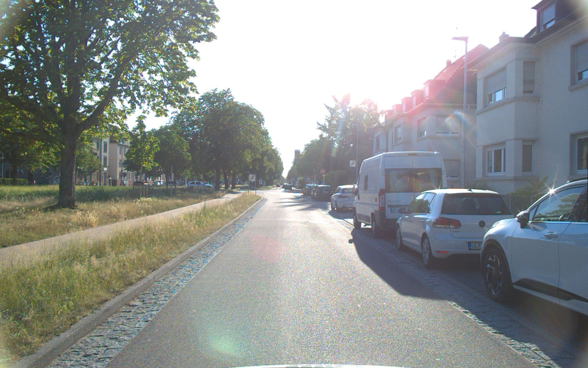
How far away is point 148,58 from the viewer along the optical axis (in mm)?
16496

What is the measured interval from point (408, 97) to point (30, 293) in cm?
4344

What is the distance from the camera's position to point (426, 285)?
750 cm

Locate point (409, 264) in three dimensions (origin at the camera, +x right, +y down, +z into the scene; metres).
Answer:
(2.17, 1.56, 9.73)

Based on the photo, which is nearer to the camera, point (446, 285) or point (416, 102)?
point (446, 285)

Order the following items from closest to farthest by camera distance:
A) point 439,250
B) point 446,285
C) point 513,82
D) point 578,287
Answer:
point 578,287 < point 446,285 < point 439,250 < point 513,82

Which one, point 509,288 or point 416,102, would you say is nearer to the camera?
point 509,288

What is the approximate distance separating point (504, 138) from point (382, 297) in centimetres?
1672

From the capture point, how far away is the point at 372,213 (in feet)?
50.8

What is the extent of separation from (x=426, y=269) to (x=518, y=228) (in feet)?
10.1

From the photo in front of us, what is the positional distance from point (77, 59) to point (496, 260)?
50.7 ft

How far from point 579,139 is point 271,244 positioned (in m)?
12.5

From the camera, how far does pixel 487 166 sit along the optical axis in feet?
76.4

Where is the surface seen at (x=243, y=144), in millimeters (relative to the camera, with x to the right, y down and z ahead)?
(-6362, -3938, 56839)

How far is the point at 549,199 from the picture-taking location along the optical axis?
231 inches

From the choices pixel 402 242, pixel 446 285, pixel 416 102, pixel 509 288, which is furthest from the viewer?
pixel 416 102

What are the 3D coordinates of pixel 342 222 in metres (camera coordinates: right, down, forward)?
(1.80, 1.66, 20.61)

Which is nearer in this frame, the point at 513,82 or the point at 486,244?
the point at 486,244

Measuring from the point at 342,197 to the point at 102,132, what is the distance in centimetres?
1290

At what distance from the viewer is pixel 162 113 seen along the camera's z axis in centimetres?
2018

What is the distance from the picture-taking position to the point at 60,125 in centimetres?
1771

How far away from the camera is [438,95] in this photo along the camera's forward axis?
36155 millimetres

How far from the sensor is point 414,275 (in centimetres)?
826
